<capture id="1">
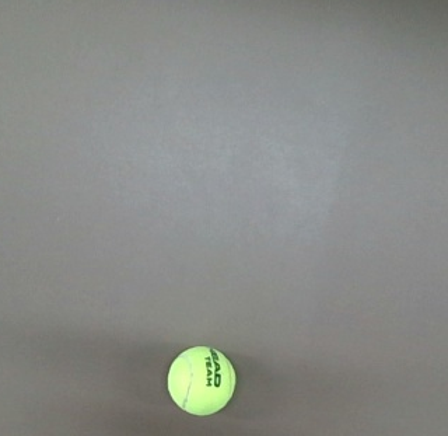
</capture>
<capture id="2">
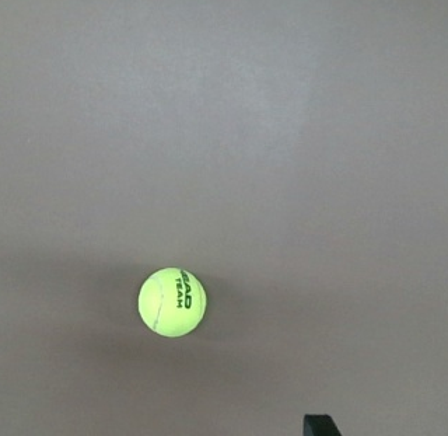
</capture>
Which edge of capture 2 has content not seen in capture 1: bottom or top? Bottom
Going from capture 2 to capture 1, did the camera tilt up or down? Up
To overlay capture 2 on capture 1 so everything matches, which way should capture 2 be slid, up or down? Down
